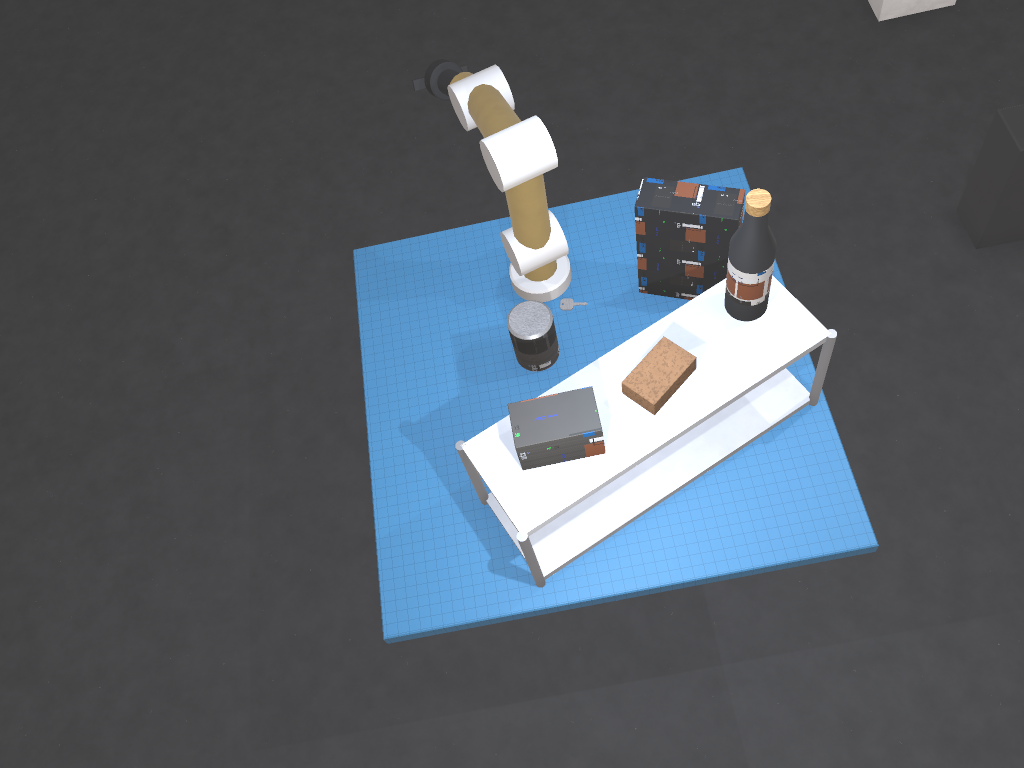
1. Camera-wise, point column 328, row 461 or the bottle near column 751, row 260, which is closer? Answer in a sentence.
The bottle near column 751, row 260 is nearer the lens.
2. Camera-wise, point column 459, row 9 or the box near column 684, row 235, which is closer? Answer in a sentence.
The box near column 684, row 235 is nearer the lens.
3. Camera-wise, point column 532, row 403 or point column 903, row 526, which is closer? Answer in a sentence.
Point column 532, row 403 is nearer the lens.
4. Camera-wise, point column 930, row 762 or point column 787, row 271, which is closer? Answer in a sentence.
Point column 930, row 762 is nearer the lens.
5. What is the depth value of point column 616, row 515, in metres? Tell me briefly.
Roughly 1.43 m.
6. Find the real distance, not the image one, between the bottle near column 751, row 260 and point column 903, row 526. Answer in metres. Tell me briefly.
Best guess: 1.09 m.
